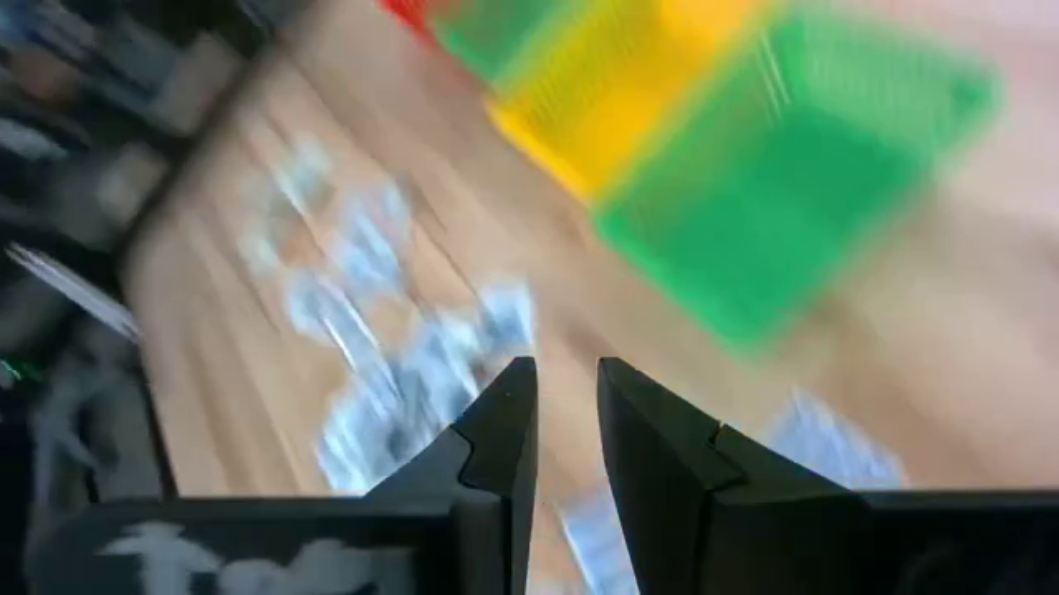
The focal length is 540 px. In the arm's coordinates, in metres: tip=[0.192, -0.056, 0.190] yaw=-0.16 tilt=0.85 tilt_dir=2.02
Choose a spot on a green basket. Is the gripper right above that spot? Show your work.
Green basket: at (806, 139)
Where the gripper would land: (767, 437)
Gap right in the picture ≈ 0.041 m
Gap up in the picture ≈ 0.161 m
Picture right, in the arm's axes = (cos(yaw), sin(yaw)) = (cos(-0.16), sin(-0.16)) = (0.987, -0.159)
Picture up, in the arm's axes = (-sin(yaw), cos(yaw)) = (0.159, 0.987)
Move = gap right * picture right + gap up * picture up = 0.041 * (0.987, -0.159) + 0.161 * (0.159, 0.987) = (0.066, 0.152) m
Goal = tip + move = (0.192, -0.056) + (0.066, 0.152) = (0.258, 0.096) m
Distance to move = sqrt(0.066^2 + 0.152^2) = 0.166 m
Lined up (within 0.02 m)? 0.166 >= 0.02, so no
